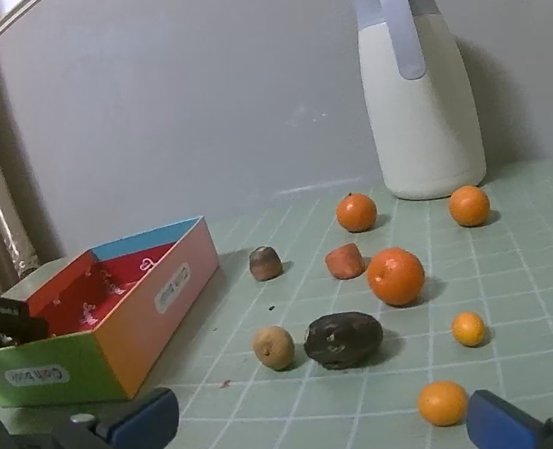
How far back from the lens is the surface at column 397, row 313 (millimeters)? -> approx. 288 mm
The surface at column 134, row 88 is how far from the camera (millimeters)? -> approx. 717 mm
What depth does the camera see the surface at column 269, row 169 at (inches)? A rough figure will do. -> approx. 27 in
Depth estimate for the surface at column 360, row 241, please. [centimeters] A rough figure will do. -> approx. 43 cm
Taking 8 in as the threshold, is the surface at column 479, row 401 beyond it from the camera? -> nope
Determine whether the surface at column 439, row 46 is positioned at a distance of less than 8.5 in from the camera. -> nope
